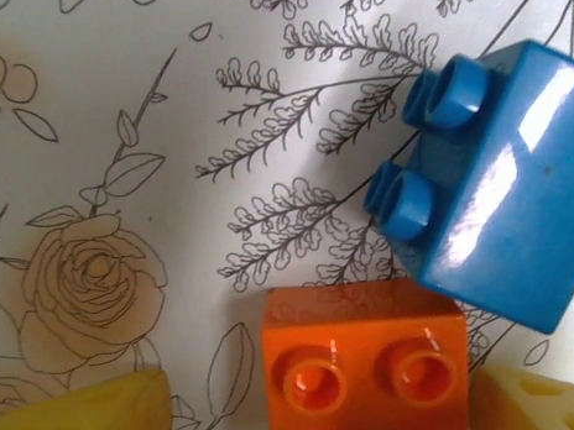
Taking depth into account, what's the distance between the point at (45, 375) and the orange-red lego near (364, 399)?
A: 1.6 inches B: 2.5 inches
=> B
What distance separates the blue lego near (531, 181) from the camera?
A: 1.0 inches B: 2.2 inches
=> B
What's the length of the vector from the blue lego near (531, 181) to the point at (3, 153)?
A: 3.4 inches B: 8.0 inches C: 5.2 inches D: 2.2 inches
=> A
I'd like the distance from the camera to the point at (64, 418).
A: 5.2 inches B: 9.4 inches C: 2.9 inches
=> C
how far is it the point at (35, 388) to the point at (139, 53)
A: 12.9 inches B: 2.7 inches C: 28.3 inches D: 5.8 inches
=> B
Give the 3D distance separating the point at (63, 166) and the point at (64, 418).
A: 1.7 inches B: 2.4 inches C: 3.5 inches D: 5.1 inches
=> A
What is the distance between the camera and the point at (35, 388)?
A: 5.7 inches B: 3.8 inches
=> B
